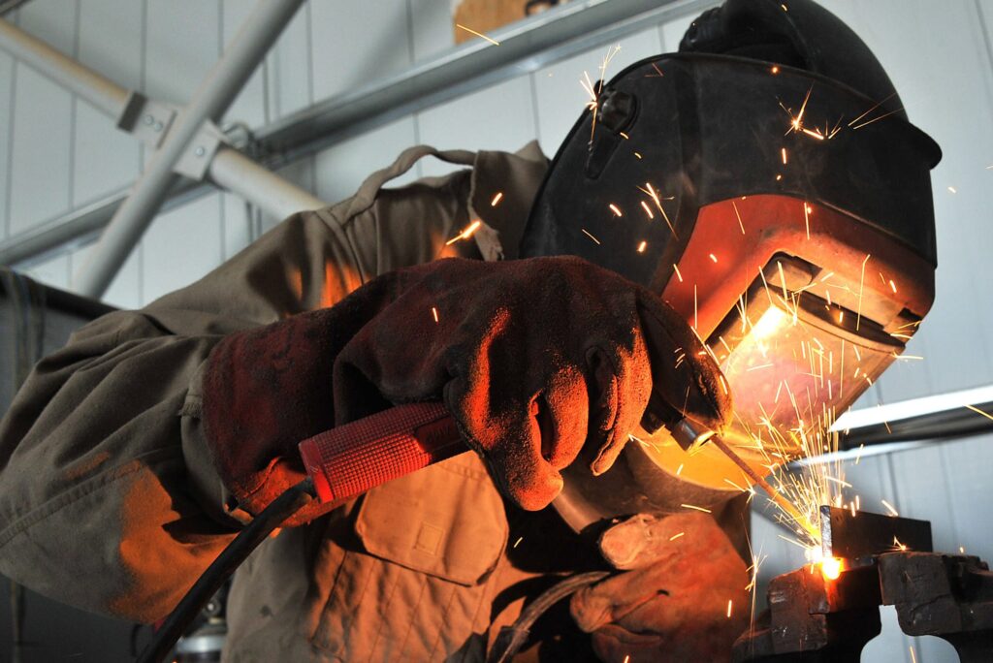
Ranking point (770,35) and the red torch handle near (379,449) by depth, the farther comes out as point (770,35).
A string stretched from the metal workpiece near (870,534) to the welding glove near (469,360) would measure 29.5cm.
Along the camera's viewing axis, the welding glove near (469,360) is 75.8cm out.
Of point (633,498) and point (938,91), the one in front from the camera's view is point (633,498).
In the depth comparison of the metal workpiece near (870,534) and point (951,285), the closer one is the metal workpiece near (870,534).
Measured in 3D, the distance from the red torch handle near (379,449) to point (951,285) is 61.2cm.
